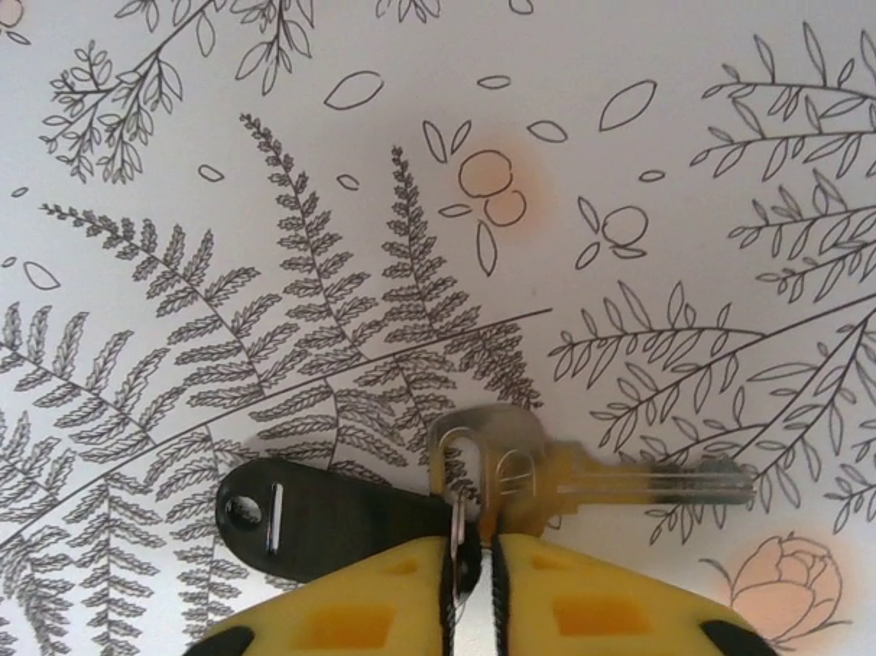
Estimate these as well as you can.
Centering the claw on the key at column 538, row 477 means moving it 1.1 centimetres right and 1.1 centimetres up.
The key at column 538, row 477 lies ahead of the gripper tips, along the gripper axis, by 0.8 centimetres.
